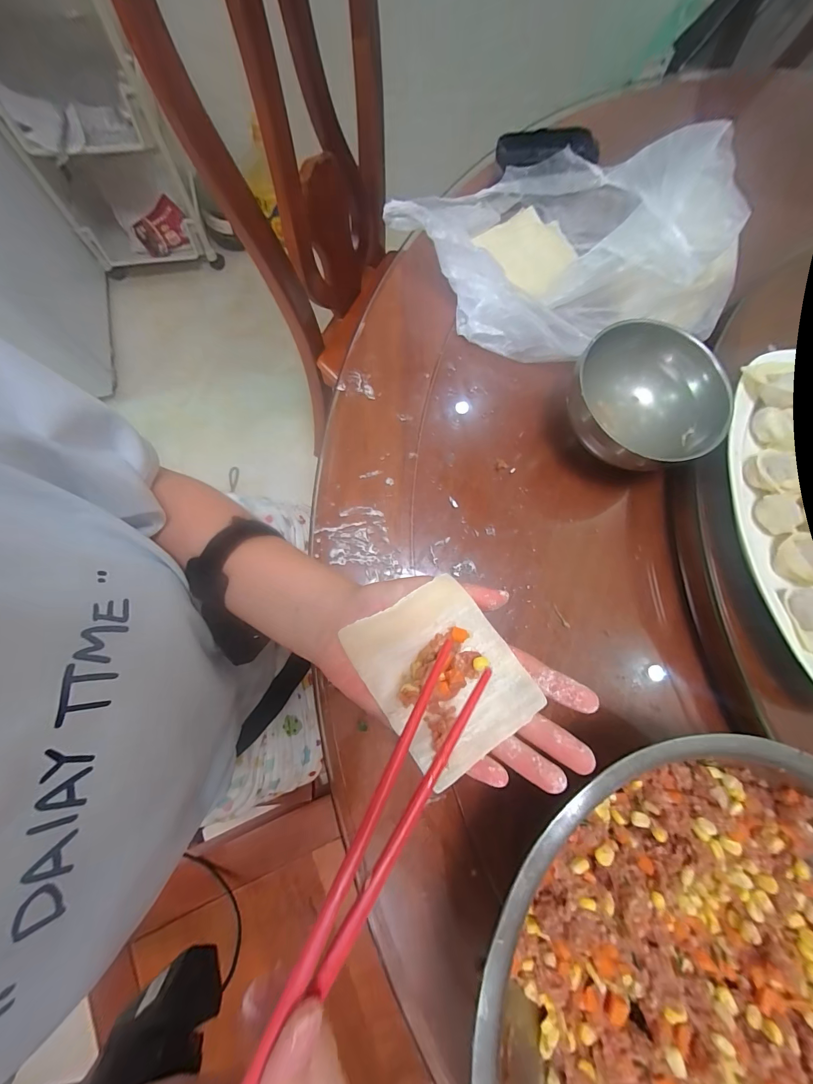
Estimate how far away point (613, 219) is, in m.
0.256
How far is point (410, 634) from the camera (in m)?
0.191
